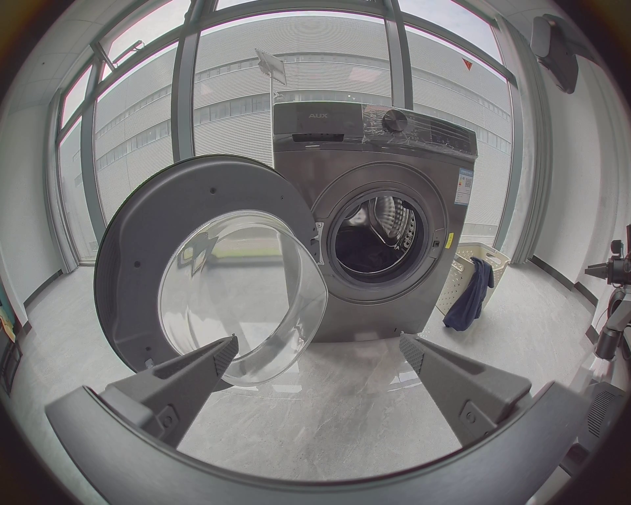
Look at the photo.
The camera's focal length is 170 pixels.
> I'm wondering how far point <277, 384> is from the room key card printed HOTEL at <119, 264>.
not in frame
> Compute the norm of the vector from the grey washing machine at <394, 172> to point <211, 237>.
approximately 43 cm
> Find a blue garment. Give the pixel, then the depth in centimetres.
<468, 300>, 57 cm
